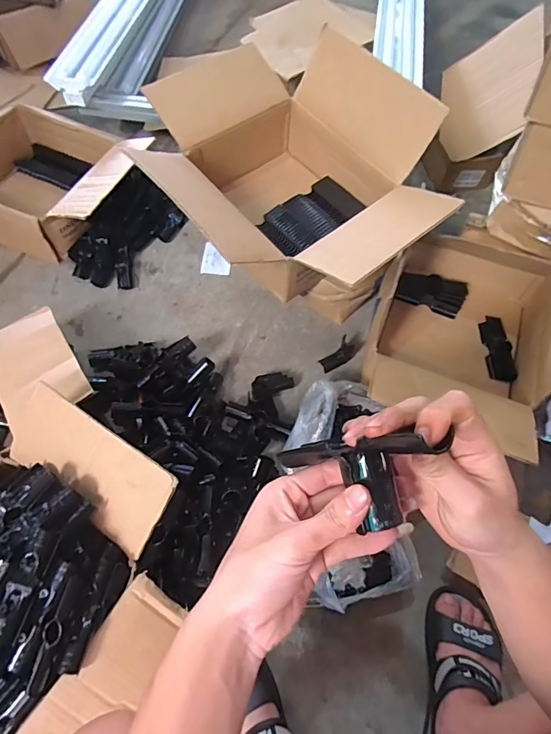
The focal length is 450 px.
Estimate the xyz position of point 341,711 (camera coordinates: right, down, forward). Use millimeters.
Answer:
(97, 503, 658)

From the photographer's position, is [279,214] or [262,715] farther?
[279,214]

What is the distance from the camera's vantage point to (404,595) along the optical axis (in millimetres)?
736

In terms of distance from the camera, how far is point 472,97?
1.089 metres

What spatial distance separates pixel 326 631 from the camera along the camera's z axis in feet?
2.303

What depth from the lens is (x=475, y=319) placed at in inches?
36.09

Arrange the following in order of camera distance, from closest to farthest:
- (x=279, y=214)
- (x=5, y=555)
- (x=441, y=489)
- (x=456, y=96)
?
(x=441, y=489), (x=5, y=555), (x=279, y=214), (x=456, y=96)

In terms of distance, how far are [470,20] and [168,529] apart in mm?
1862

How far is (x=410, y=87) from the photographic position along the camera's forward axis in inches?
29.27

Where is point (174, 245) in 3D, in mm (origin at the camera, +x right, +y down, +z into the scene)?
(-239, -287, 1066)

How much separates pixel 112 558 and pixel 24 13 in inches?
62.16

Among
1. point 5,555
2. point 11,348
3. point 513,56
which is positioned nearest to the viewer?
point 5,555

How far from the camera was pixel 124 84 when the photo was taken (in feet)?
3.987

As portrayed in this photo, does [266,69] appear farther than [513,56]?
No

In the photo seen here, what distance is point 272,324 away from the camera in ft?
3.187

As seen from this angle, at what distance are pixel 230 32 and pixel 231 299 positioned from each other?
1050mm

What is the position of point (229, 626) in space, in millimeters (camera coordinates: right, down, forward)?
(-29, 163, 283)

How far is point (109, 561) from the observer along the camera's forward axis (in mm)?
609

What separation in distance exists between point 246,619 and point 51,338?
66.2cm

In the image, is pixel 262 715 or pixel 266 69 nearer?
pixel 262 715

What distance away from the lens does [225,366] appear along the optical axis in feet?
3.021

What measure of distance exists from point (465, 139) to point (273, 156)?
0.507 m

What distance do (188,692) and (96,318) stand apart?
2.772ft
